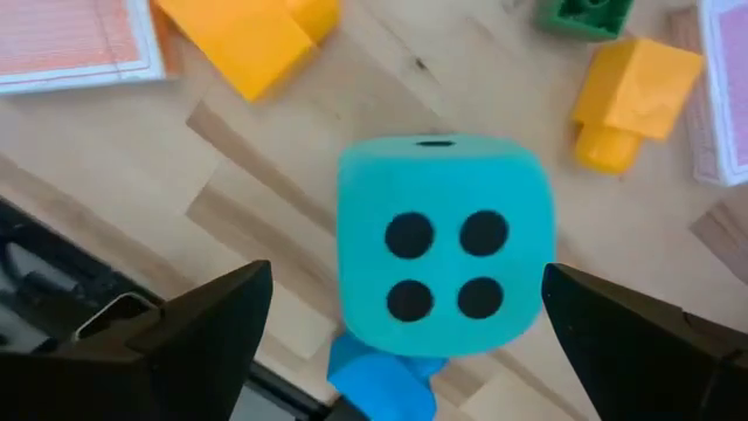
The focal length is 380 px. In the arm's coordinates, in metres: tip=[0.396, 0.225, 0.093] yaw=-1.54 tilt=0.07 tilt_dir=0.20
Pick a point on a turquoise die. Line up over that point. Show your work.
Turquoise die: pixel (448, 226)
Spot straight below the gripper: (406, 248)
Error right in the picture: about 0.014 m
Error up in the picture: about 0.009 m
Picture right, in the arm's axes = (cos(yaw), sin(yaw)) = (cos(-1.54), sin(-1.54)) = (0.031, -1.000)
Picture up, in the arm's axes = (-sin(yaw), cos(yaw)) = (1.000, 0.031)
Move = error right * picture right + error up * picture up = 0.014 * (0.031, -1.000) + 0.009 * (1.000, 0.031) = (0.009, -0.014) m
Target = tip + move = (0.396, 0.225) + (0.009, -0.014) = (0.405, 0.211) m
Length of the move = sqrt(0.009^2 + (-0.014)^2) = 0.017 m
Lined up to begin with (within 0.02 m)? 0.017 < 0.02, so yes
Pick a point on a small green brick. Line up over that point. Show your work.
Small green brick: pixel (588, 19)
Spot straight below the gripper: (406, 248)
Error right in the picture: about 0.081 m
Error up in the picture: about 0.084 m
Picture right, in the arm's axes = (cos(yaw), sin(yaw)) = (cos(-1.54), sin(-1.54)) = (0.031, -1.000)
Picture up, in the arm's axes = (-sin(yaw), cos(yaw)) = (1.000, 0.031)
Move = error right * picture right + error up * picture up = 0.081 * (0.031, -1.000) + 0.084 * (1.000, 0.031) = (0.087, -0.078) m
Target = tip + move = (0.396, 0.225) + (0.087, -0.078) = (0.483, 0.147) m
Length of the move = sqrt(0.087^2 + (-0.078)^2) = 0.117 m
Lined up to begin with (within 0.02 m)? 0.117 >= 0.02, so no
